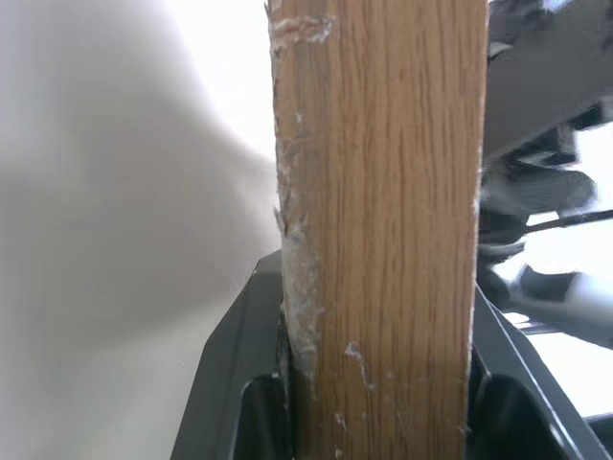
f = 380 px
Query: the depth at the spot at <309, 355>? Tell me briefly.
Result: About 2.4 inches from the camera.
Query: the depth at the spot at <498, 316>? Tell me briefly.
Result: About 2.8 inches from the camera.
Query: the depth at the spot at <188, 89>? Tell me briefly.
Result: About 6.2 inches from the camera.
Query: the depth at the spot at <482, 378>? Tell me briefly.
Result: About 2.4 inches from the camera.
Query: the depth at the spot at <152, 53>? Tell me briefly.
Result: About 5.7 inches from the camera.
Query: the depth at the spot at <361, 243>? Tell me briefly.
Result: About 2.3 inches from the camera.
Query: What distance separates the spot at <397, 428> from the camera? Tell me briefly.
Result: Maybe 2.4 inches.
